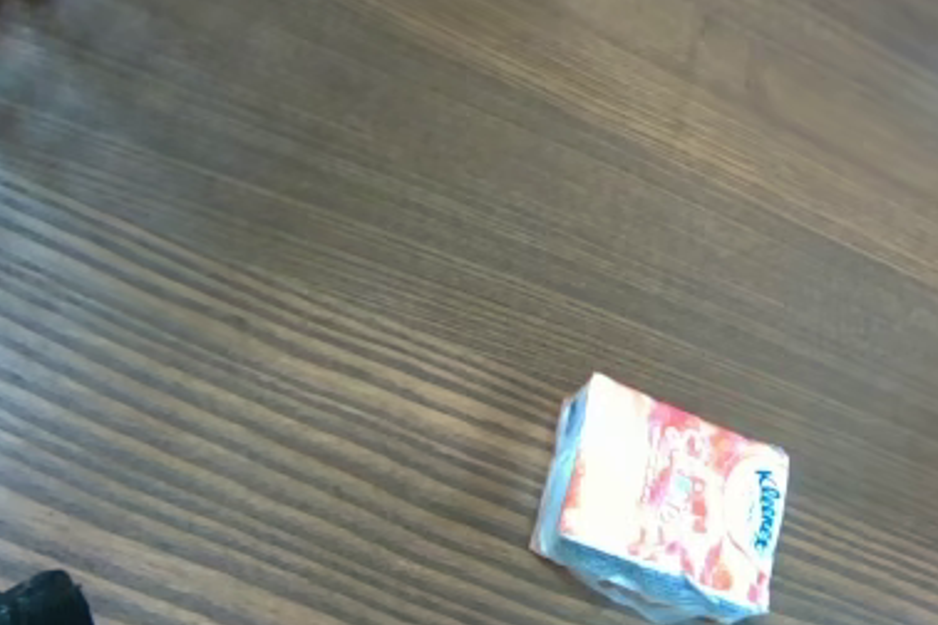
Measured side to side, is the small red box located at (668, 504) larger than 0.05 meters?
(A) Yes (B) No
A

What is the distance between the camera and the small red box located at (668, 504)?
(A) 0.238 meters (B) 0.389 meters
A

